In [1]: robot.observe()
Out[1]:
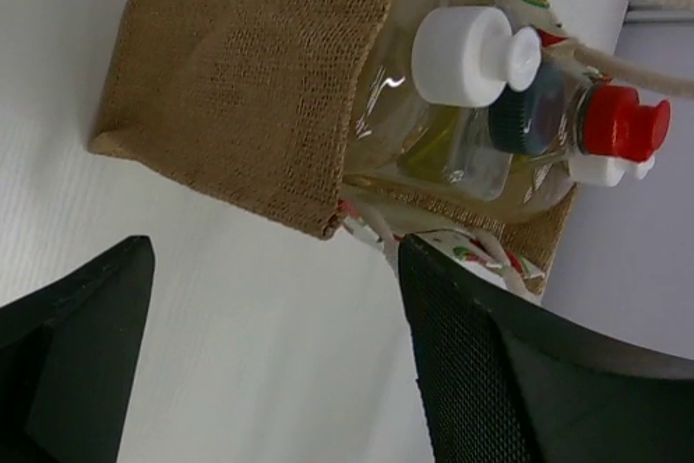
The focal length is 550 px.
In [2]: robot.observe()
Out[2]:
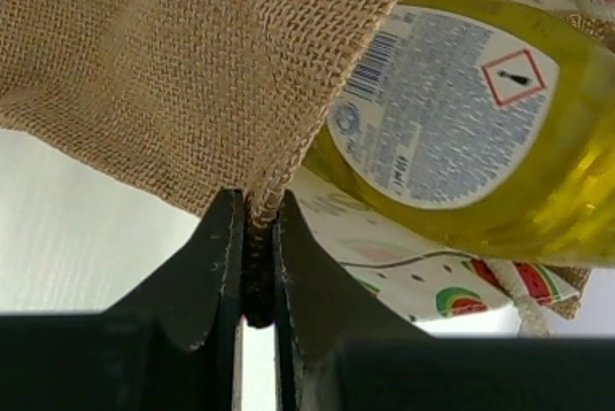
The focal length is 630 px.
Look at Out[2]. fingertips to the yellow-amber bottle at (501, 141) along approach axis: 2.2 inches
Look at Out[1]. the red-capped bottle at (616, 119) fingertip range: 6.2 inches
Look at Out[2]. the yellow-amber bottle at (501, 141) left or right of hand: Right
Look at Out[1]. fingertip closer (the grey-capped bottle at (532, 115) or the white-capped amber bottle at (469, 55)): The white-capped amber bottle
